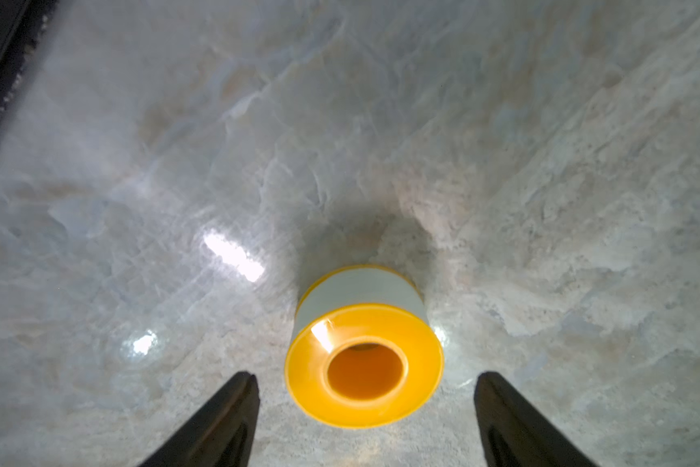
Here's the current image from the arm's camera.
how wide would u say the yellow spool at (x=351, y=376) is
(Unit: meters)

0.055

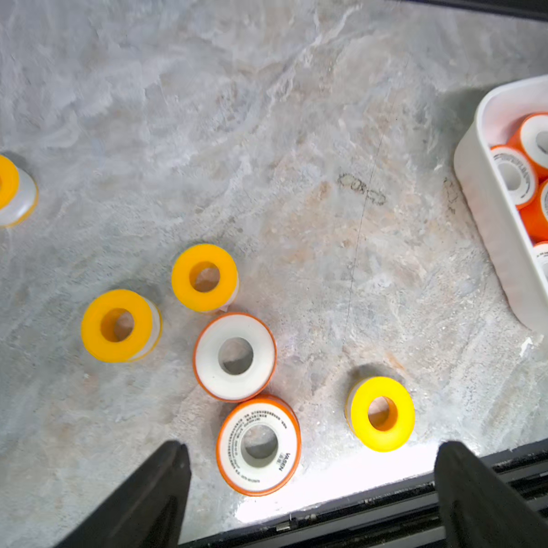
how wide would u say the yellow sealing tape spool at (x=386, y=436) is
(Unit: meters)

0.060

